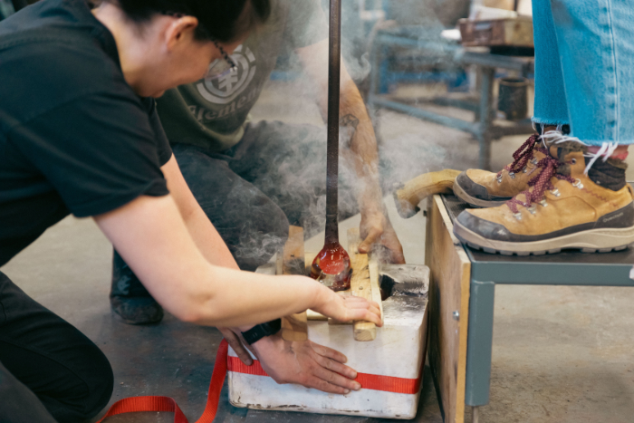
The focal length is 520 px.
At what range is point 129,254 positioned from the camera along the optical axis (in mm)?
726

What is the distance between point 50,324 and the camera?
1.22 m

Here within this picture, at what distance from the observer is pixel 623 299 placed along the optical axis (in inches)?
72.3

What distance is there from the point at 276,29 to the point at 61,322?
1.10m

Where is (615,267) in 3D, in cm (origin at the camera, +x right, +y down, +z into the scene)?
(55, 10, 96)

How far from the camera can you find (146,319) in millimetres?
1700

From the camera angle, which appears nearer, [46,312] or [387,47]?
[46,312]

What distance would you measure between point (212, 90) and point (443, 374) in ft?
3.58

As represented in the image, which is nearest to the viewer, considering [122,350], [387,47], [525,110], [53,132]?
[53,132]

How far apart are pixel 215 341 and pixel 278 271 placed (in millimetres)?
440

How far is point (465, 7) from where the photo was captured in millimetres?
5145

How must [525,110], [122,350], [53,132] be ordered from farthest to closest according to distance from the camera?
1. [525,110]
2. [122,350]
3. [53,132]

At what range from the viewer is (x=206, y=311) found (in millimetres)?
778

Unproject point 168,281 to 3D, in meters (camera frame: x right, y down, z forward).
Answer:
(-0.21, 0.10, 0.74)

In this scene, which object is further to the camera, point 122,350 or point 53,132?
point 122,350

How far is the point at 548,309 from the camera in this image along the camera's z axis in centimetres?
179

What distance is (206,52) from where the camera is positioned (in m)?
0.79

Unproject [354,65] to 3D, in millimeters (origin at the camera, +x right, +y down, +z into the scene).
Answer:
(259, -1006, 3566)

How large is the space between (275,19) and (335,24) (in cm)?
63

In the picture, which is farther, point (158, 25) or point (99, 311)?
point (99, 311)

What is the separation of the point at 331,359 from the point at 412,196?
21.3 inches

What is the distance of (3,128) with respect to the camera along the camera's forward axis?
721 mm

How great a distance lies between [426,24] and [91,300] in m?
4.00
